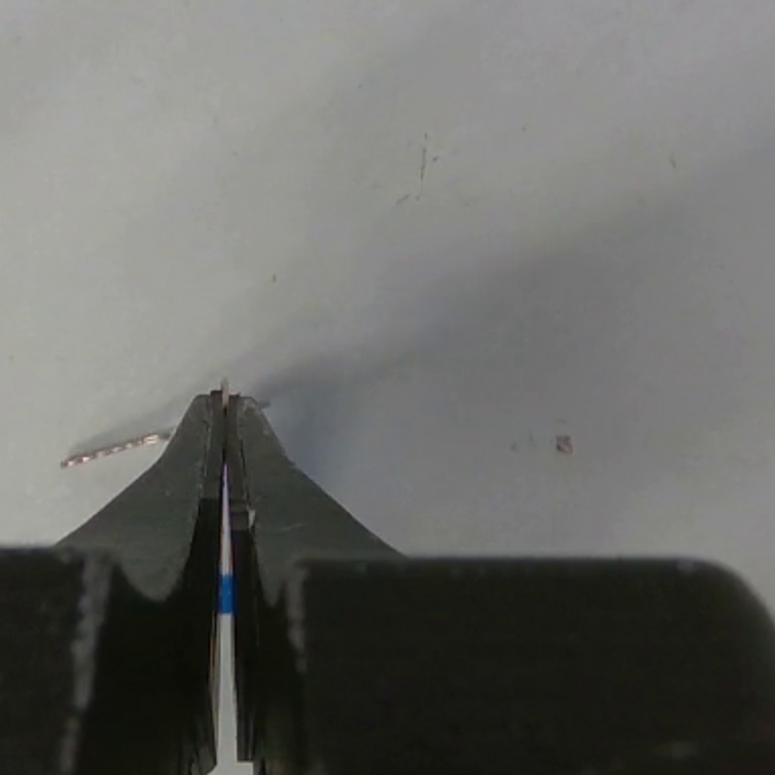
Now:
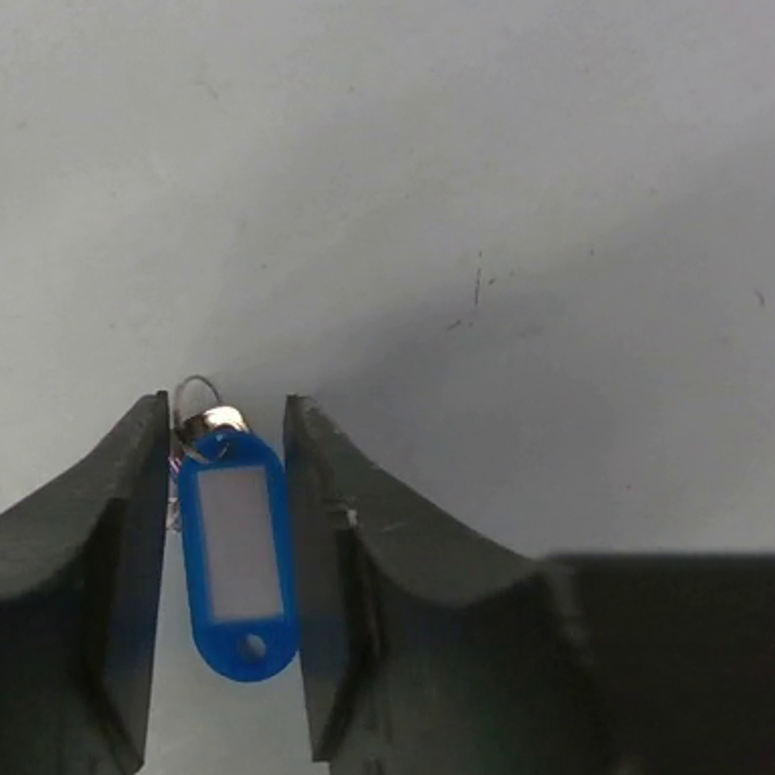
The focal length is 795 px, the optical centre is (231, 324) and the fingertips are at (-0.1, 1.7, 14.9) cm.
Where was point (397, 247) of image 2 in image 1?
[353, 133]
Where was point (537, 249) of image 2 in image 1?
[475, 129]
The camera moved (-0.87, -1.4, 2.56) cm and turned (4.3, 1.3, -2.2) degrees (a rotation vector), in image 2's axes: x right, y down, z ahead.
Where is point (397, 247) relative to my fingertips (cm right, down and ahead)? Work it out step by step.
Match in image 1: (353, 133)
Lens distortion: small
Without the rotation = (353, 133) rotated by (-4.3, -1.3, 2.2) degrees = (339, 200)
Parallax in x = 339 - 397 = -58 px
Pixels from centre = 339 - 231 = 108 px
Depth = (focal length * move right - pixels from centre * move ahead) / parallax = (795 * (-0.87) - 108 * 2.56) / (-58) = (-691.65 - 276.48) / (-58) = -968.13 / (-58) = 16.7 cm
Right of the camera = (x - centre x) * depth / focal length = (397 - 231) * 16.7 / 795 = 3.5 cm
Down from the camera = (y - centre y) * depth / focal length = (247 - 324) * 16.7 / 795 = -1.6 cm
Offset = (right, down, depth) - fingertips = (3.5, -1.6, 16.7) - (-0.1, 1.7, 14.9) = (3.6, -3.3, 1.8) cm
Between the fingers? no
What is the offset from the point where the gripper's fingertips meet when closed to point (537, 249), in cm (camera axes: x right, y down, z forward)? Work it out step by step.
Match in image 1: (475, 129)
Lens distortion: small
Without the rotation = (475, 129) rotated by (-4.3, -1.3, 2.2) degrees = (458, 201)
Parallax in x = 458 - 537 = -79 px
Pixels from centre = 458 - 231 = 227 px
Depth = (focal length * move right - pixels from centre * move ahead) / parallax = (795 * (-0.87) - 227 * 2.56) / (-79) = (-691.65 - 581.12) / (-79) = -1272.77 / (-79) = 16.1 cm
Right of the camera = (x - centre x) * depth / focal length = (537 - 231) * 16.1 / 795 = 6.2 cm
Down from the camera = (y - centre y) * depth / focal length = (249 - 324) * 16.1 / 795 = -1.5 cm
Offset = (right, down, depth) - fingertips = (6.2, -1.5, 16.1) - (-0.1, 1.7, 14.9) = (6.3, -3.2, 1.2) cm
Between the fingers? no
